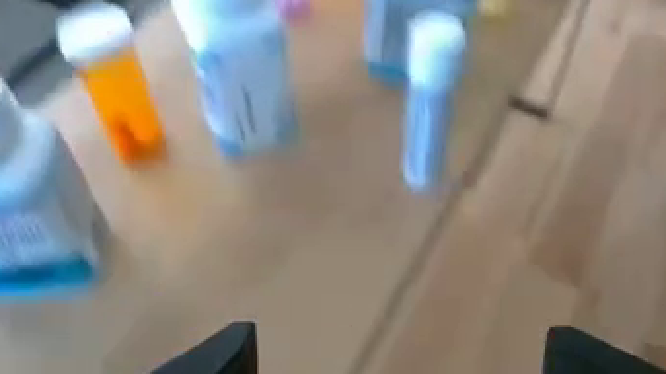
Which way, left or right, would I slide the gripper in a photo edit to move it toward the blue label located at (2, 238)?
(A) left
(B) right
(A) left
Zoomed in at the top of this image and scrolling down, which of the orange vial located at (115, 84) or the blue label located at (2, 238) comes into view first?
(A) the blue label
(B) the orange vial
(B) the orange vial
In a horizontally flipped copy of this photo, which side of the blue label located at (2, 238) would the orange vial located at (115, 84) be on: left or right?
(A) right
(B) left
(B) left
